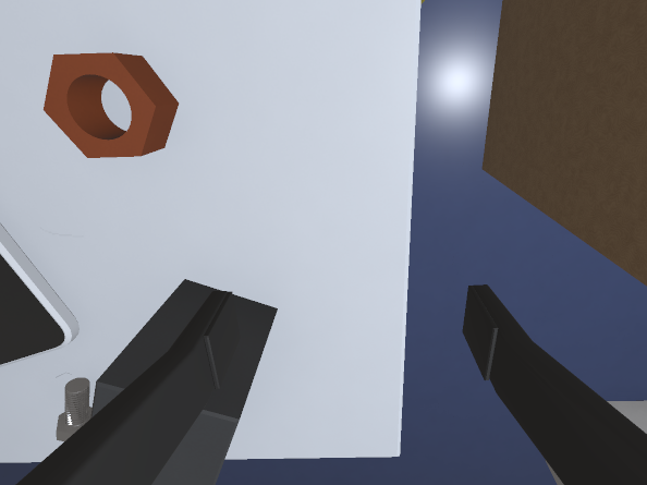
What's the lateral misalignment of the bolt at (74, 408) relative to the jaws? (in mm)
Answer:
From here, 137 mm to the left.
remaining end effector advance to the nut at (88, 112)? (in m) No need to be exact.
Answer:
Around 0.03 m forward.
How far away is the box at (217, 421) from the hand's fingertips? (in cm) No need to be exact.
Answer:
About 5 cm.
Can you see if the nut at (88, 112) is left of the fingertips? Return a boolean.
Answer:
true
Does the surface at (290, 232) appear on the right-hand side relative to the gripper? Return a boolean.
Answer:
false
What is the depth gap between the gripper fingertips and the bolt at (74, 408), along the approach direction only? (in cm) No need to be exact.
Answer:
Looks like 3 cm.
